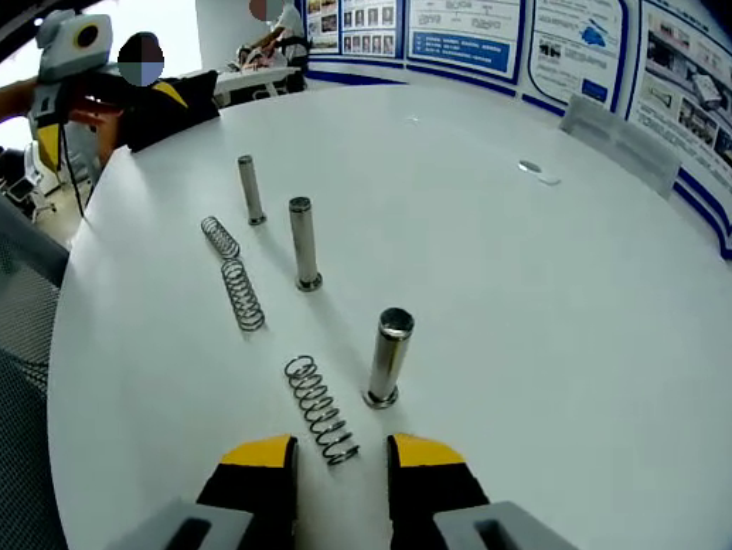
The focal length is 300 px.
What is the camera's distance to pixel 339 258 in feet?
0.676

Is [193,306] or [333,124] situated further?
[333,124]

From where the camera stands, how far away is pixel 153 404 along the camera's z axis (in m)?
0.117

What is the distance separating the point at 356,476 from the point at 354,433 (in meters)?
0.021

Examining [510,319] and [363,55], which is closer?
[510,319]

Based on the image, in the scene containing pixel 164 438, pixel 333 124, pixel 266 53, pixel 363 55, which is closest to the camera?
pixel 164 438

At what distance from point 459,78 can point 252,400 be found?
8.981ft

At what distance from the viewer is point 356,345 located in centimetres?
15.5

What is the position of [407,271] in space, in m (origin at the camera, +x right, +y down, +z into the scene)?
(0.028, -0.003, 0.199)

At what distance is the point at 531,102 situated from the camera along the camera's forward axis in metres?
1.665

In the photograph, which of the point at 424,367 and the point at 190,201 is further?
the point at 190,201

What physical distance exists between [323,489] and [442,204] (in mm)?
245

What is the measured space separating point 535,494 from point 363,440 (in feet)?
0.297

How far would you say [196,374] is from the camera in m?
0.134

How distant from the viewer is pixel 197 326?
0.515 ft

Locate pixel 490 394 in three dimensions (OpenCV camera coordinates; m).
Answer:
(0.065, 0.060, 0.136)

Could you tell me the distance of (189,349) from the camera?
0.145 metres

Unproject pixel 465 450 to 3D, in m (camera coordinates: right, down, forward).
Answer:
(0.047, 0.079, 0.115)

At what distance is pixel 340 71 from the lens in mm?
3251

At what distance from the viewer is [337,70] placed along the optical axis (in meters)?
3.259

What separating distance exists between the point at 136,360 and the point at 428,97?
2.957 ft

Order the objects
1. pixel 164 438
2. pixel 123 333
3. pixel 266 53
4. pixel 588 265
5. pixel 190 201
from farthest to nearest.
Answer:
pixel 266 53, pixel 190 201, pixel 588 265, pixel 123 333, pixel 164 438

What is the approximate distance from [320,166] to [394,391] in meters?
0.268
